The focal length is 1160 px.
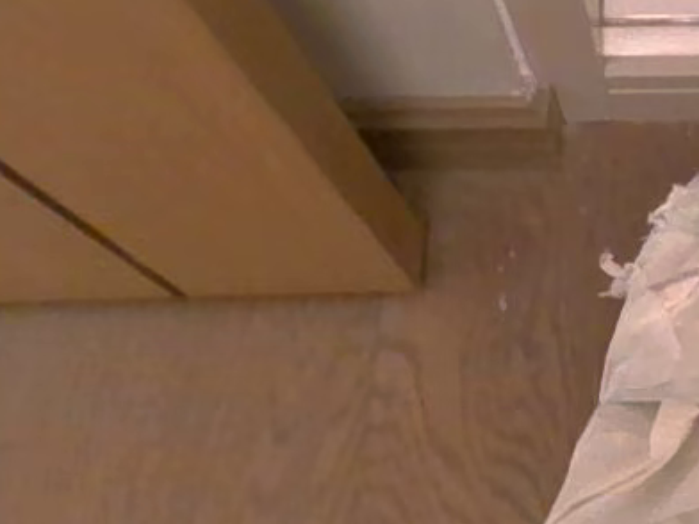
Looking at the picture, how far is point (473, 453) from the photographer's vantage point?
28.12 inches

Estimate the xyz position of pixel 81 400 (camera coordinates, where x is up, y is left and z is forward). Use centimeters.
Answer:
(-9.0, 16.6, 81.1)

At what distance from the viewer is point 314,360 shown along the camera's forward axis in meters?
0.768

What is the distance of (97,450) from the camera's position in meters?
0.795

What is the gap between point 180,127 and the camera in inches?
21.86

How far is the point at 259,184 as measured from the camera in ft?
1.999

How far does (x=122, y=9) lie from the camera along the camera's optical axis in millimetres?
464

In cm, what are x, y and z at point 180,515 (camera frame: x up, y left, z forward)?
(-15.7, 9.9, 76.1)

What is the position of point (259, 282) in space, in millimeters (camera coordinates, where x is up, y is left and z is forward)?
(-13, 51, 759)

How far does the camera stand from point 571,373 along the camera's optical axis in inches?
27.97

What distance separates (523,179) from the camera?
0.766 meters

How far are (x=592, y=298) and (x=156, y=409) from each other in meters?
0.288

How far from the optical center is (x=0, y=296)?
2.695ft
